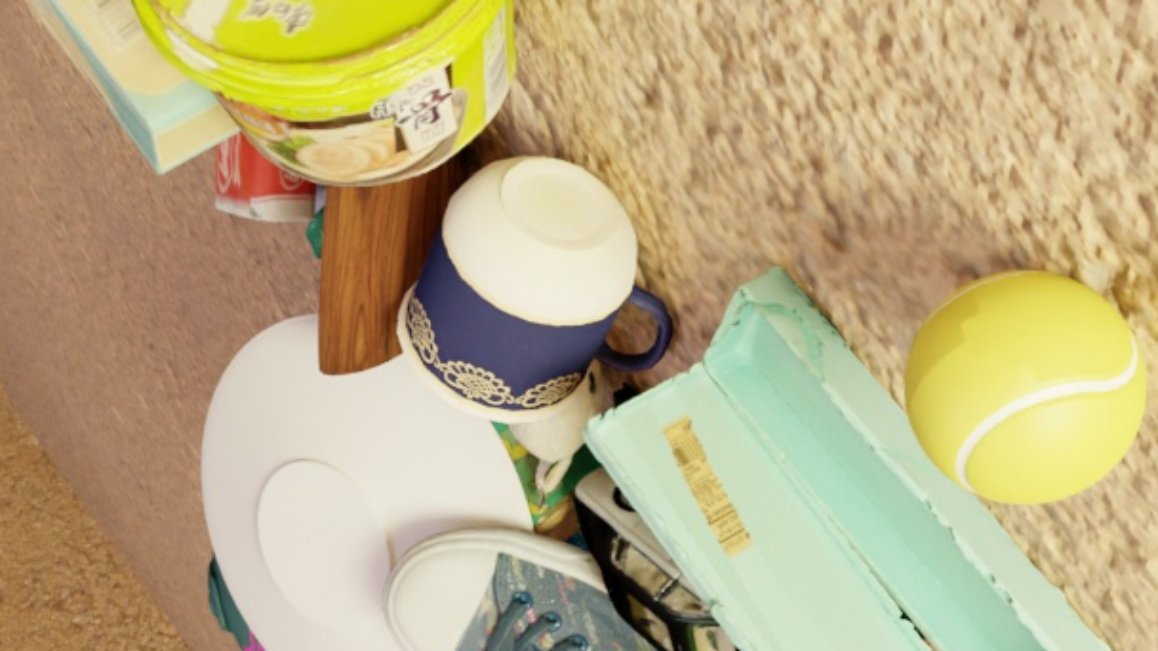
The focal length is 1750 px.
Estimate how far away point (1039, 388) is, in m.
0.46
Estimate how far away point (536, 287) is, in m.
0.68
